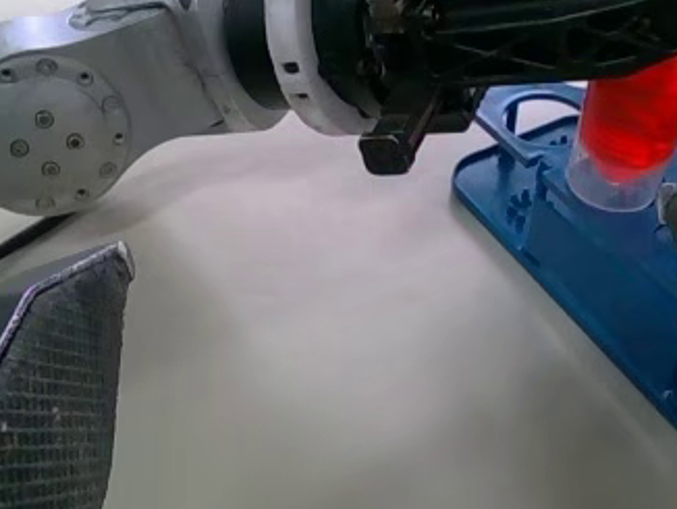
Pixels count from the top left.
> Would the point at (416, 131) be farther from the viewpoint than the point at (233, 331)? Yes or no?
No
> How distant is the point at (619, 198) from the point at (233, 331) in inches? Answer in a sentence.
That's roughly 5.0 inches.
> What is the depth value of the point at (570, 418) in inches? Answer in a sentence.
The camera is 9.7 inches from the point at (570, 418).
> I'd like the distance from the camera to the point at (673, 144). [inches] Answer in a sentence.
It's 9.4 inches away.
